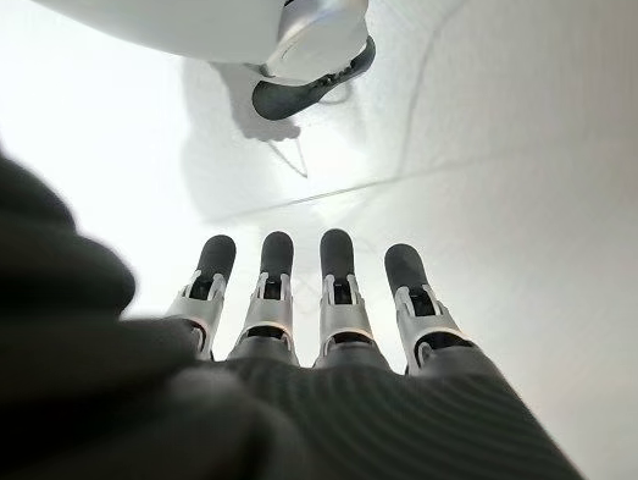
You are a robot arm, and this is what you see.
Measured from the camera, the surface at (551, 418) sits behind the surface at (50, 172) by 14.8 centimetres.
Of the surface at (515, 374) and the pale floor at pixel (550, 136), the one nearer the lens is the pale floor at pixel (550, 136).
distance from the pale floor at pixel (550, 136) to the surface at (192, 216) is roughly 53.5 centimetres
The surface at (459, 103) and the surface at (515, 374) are 45.3 centimetres apart.
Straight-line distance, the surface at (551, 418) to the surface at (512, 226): 36.2 centimetres.
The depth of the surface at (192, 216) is 56.8 centimetres.
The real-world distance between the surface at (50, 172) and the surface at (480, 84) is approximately 64.5 centimetres.
